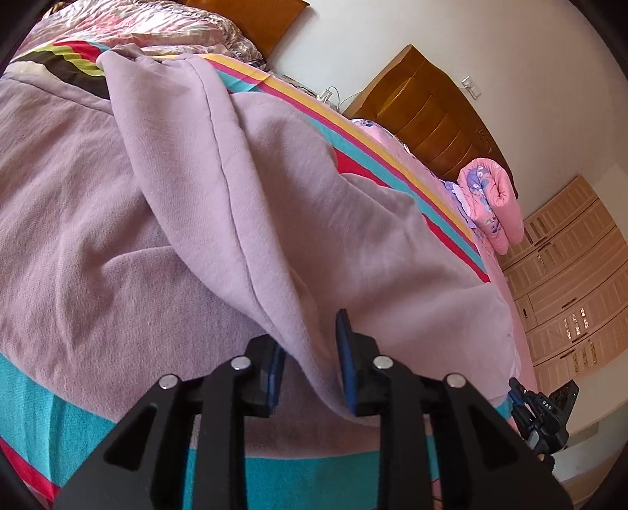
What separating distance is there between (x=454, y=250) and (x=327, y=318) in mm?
370

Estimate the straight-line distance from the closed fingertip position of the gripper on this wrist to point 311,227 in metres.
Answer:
0.06

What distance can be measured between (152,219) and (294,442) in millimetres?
141

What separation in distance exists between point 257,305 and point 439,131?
5.468 ft

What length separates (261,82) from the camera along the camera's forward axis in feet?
0.98

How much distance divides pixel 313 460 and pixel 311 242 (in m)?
0.13

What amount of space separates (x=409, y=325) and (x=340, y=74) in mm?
1527

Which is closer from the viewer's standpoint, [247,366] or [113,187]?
[247,366]

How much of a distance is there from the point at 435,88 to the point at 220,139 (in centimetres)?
157.3

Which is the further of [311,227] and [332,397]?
[311,227]

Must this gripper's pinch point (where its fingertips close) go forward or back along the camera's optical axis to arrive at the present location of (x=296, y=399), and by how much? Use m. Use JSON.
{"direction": "back", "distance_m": 0.020}

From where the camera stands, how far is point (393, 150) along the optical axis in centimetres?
100.1

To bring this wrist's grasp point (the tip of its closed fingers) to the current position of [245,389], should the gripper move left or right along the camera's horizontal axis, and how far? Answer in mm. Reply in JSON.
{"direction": "left", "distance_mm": 22}

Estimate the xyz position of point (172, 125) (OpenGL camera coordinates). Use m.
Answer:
(-0.086, 0.082, -0.115)

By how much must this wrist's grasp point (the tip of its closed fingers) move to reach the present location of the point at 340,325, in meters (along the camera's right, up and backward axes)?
(0.013, 0.004, 0.025)

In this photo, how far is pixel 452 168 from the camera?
4.790 ft

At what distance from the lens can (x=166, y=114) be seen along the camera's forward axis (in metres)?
0.12

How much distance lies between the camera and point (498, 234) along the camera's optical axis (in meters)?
1.30

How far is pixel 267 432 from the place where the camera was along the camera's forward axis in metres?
0.09

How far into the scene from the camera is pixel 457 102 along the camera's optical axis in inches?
44.34

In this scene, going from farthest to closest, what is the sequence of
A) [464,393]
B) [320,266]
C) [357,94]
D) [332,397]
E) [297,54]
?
[357,94] > [297,54] > [320,266] > [332,397] > [464,393]

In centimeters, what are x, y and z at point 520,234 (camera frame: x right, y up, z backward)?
(151.4, 16.9, -128.2)

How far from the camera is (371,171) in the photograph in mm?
327

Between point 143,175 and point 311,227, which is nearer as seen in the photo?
point 143,175

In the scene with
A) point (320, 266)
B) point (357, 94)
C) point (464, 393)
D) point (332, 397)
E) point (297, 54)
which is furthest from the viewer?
point (357, 94)

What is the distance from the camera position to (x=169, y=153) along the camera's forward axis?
0.11m

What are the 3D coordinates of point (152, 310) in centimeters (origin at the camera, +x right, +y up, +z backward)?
(-7.5, -2.4, -9.3)
